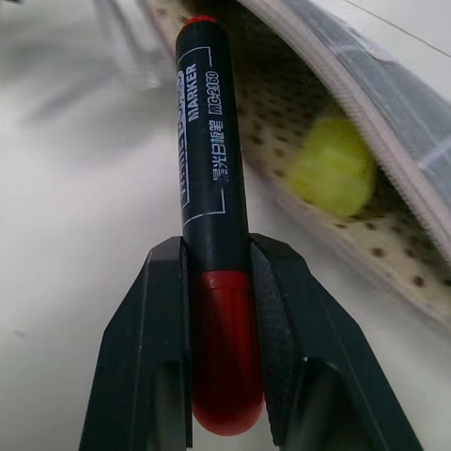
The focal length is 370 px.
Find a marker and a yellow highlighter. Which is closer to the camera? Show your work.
Marker: pixel (226, 371), depth ≈ 7.7 cm
Yellow highlighter: pixel (331, 174), depth ≈ 12.5 cm
Compare the depths: 7.7 < 12.5
Closer: marker
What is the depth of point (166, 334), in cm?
6.2
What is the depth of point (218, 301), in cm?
8.3
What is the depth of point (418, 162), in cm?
9.5
